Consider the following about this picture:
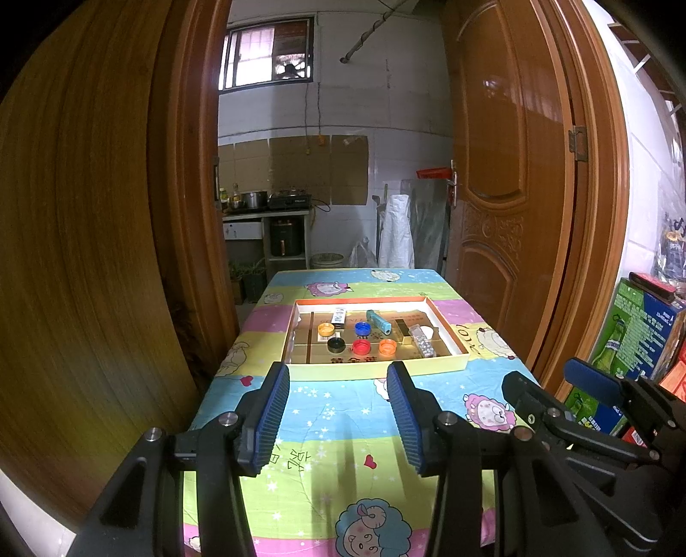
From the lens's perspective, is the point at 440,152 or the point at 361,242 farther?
the point at 440,152

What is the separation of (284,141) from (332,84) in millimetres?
720

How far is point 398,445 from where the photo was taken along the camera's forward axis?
0.893 ft

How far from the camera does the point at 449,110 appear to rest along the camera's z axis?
1899 millimetres

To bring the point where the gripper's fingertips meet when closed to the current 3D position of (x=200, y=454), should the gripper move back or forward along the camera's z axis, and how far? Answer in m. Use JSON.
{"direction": "back", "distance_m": 0.069}

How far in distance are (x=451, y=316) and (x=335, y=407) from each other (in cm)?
36.1

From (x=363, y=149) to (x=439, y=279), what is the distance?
1.82 m

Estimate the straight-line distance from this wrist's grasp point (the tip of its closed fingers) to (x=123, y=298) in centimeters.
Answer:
23.0

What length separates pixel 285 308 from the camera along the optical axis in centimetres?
60.1

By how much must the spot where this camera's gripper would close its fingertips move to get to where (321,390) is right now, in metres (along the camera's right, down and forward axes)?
(-0.026, 0.097, 0.232)

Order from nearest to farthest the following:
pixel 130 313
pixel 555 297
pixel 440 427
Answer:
pixel 440 427
pixel 130 313
pixel 555 297

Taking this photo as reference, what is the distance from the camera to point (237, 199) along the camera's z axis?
2.13 metres

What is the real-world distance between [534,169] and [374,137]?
1.85 metres

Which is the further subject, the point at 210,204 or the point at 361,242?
the point at 361,242

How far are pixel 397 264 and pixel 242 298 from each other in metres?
1.26

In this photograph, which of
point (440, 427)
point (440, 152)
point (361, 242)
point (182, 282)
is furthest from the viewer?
point (440, 152)

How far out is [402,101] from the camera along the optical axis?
1880mm

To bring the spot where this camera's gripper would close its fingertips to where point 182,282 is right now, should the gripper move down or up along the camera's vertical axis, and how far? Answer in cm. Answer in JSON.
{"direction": "up", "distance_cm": 6.0}

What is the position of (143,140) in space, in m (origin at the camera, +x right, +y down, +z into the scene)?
(-0.224, -0.182, 0.195)

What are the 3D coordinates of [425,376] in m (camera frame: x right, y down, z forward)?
(0.134, 0.120, 0.384)

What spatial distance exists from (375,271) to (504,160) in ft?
2.08

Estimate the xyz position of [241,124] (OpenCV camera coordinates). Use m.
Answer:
(-0.903, -1.614, 1.906)

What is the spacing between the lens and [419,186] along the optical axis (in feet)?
6.95

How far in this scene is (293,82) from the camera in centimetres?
177.1

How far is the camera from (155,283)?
0.26 metres

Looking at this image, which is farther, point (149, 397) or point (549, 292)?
point (549, 292)

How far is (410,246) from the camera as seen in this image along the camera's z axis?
1.71 metres
